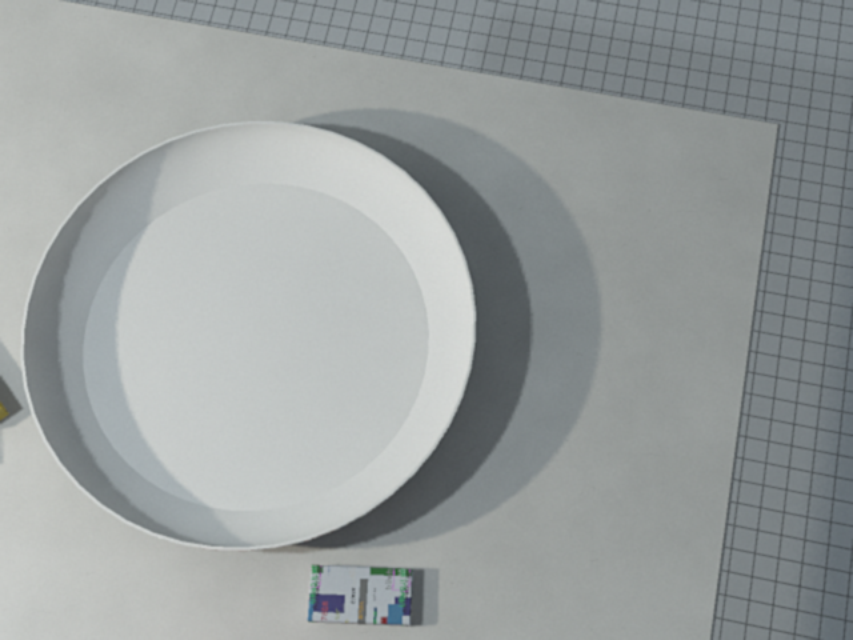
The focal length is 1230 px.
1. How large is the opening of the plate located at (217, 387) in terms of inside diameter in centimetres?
26
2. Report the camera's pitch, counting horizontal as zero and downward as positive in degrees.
70
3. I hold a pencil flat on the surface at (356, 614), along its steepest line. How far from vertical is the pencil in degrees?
89
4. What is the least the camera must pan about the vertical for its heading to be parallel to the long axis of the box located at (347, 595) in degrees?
84
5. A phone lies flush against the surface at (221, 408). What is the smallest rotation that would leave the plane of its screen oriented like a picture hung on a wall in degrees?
90
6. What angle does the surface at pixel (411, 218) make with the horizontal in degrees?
40
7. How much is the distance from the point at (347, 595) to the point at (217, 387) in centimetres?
15
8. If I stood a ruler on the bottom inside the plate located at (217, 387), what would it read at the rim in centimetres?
3
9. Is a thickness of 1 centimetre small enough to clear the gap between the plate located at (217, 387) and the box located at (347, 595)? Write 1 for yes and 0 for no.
1
